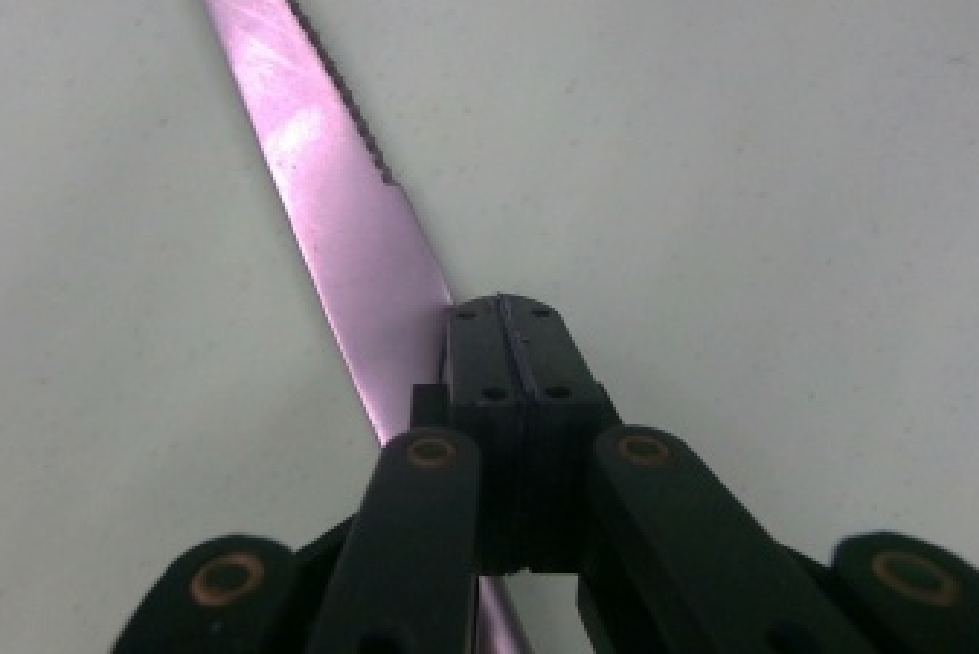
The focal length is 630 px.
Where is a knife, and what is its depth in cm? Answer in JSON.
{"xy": [326, 175], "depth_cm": 11.6}
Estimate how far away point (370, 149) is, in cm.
11.8
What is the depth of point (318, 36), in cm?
12.0
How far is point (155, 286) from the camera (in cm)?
11.3
